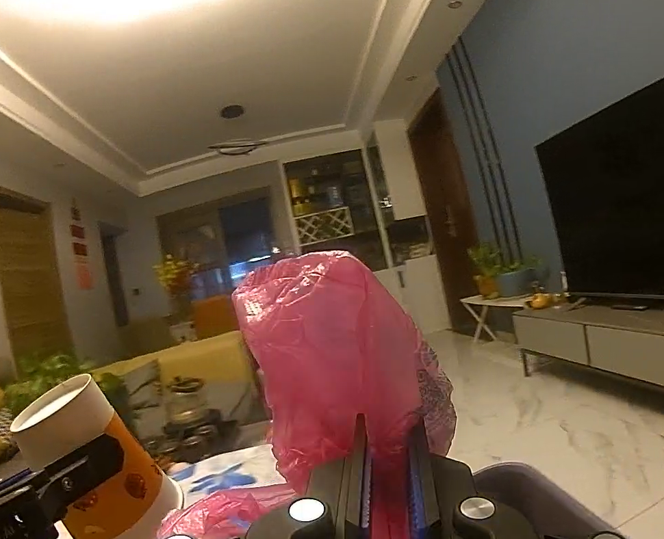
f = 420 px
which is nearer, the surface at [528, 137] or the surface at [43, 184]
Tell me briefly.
It looks like the surface at [528, 137] is nearer.
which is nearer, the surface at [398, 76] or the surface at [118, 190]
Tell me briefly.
It looks like the surface at [398, 76] is nearer.
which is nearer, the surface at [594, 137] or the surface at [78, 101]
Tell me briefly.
It looks like the surface at [594, 137] is nearer.
